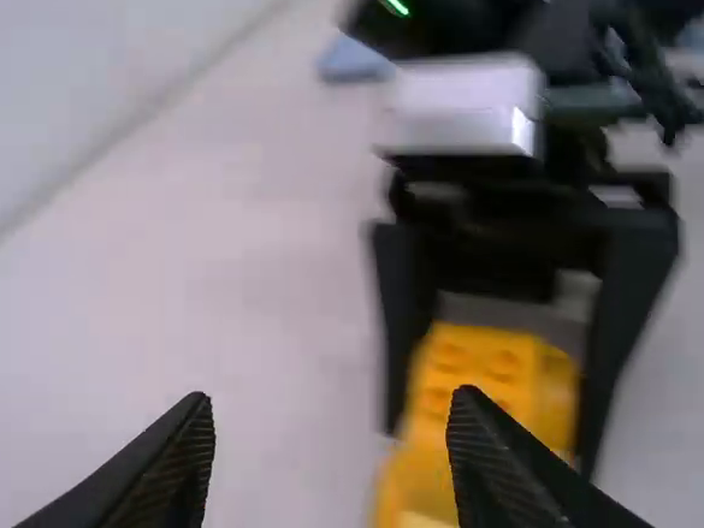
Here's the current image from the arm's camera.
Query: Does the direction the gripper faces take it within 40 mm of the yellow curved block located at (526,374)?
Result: No.
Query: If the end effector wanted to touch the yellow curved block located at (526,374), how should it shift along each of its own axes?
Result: Right 65 mm, then down 35 mm, then forward 51 mm.
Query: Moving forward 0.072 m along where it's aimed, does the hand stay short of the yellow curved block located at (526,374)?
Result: No.
